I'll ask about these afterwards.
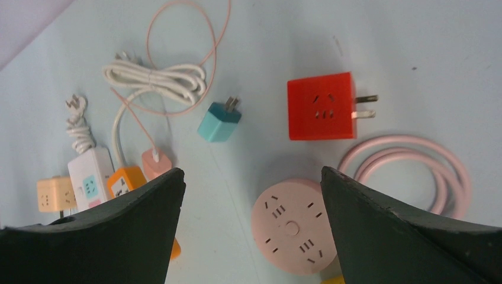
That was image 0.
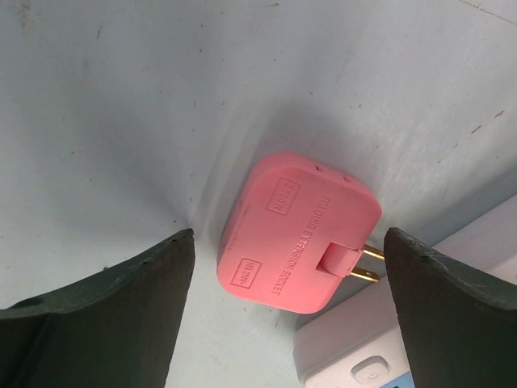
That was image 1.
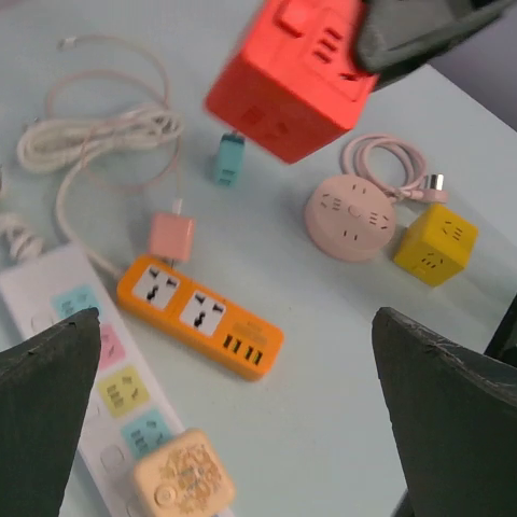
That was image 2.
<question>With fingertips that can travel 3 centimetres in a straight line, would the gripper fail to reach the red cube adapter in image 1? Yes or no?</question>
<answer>no</answer>
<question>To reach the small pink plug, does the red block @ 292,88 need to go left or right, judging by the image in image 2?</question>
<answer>left</answer>
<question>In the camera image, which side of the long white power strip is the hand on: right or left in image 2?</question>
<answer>right</answer>
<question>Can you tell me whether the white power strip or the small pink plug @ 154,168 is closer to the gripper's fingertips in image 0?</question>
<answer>small pink plug</answer>
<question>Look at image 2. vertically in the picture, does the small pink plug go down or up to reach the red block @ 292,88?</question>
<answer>up</answer>
